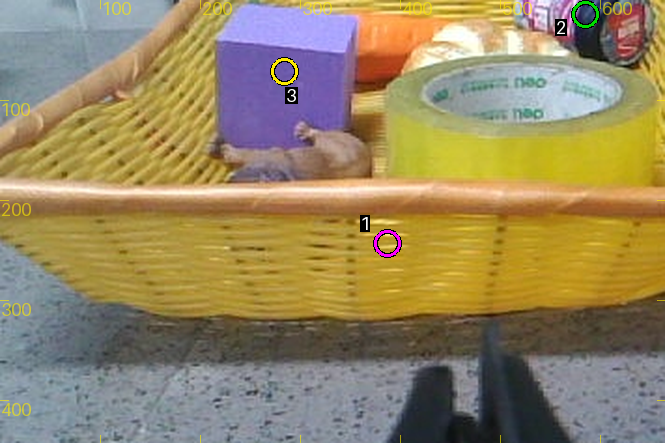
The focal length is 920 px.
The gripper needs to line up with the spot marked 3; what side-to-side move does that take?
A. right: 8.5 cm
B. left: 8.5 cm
B
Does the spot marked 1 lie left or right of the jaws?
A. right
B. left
B
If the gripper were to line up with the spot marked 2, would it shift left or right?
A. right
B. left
A
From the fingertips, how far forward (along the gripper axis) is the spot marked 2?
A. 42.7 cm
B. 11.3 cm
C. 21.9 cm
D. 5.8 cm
A
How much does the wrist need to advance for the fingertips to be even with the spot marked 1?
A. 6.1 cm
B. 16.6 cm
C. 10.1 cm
B
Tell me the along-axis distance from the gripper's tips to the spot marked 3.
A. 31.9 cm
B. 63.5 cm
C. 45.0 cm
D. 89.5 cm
A
